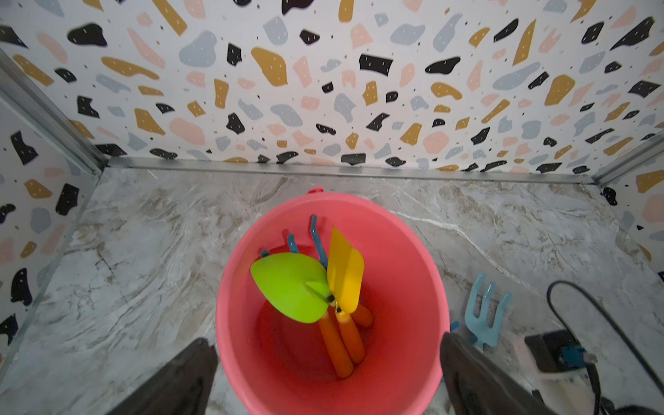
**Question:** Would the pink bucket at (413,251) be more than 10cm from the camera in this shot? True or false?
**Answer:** true

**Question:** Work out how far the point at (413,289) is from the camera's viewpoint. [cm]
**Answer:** 25.4cm

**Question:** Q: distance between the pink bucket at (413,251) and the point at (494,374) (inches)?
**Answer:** 7.3in

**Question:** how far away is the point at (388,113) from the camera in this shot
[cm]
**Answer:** 42.2cm

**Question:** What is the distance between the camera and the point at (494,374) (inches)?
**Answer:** 2.7in

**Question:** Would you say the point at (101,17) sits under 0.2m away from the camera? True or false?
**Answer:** false

